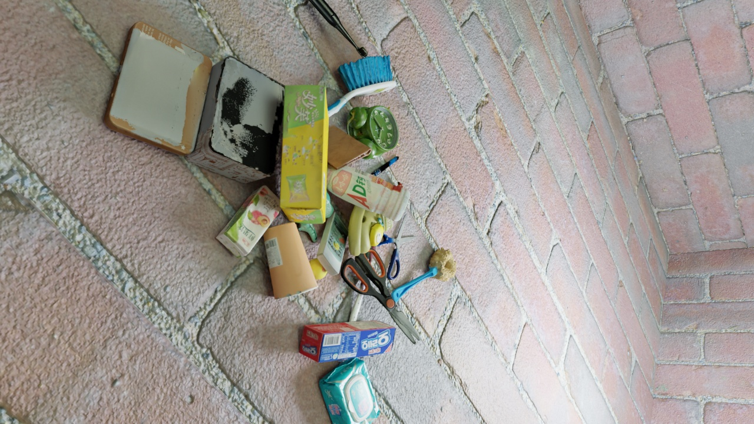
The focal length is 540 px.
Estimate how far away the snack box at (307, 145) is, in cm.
93.4
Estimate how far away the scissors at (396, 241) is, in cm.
122.4
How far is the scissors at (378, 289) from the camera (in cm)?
110.5
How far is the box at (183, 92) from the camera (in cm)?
85.6
